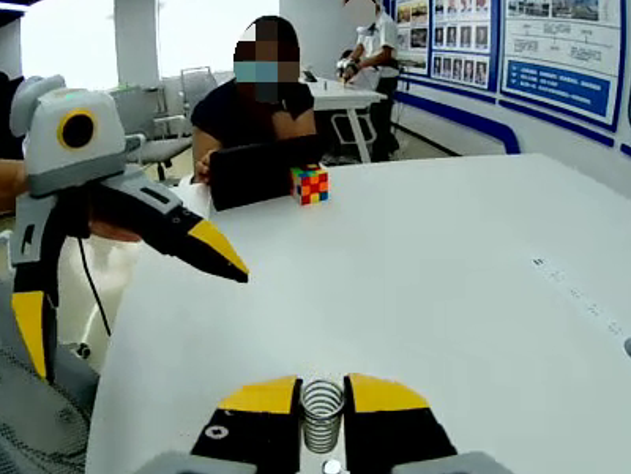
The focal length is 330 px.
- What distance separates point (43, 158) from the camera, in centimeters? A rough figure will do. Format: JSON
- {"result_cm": 15}
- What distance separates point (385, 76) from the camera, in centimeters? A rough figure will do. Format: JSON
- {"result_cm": 234}
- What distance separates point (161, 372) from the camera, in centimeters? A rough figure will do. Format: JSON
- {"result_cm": 29}
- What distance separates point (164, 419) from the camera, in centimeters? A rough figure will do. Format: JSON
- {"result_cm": 25}
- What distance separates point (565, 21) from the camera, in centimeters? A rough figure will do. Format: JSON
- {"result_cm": 143}
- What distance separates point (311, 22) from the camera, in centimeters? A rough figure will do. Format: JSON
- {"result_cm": 394}
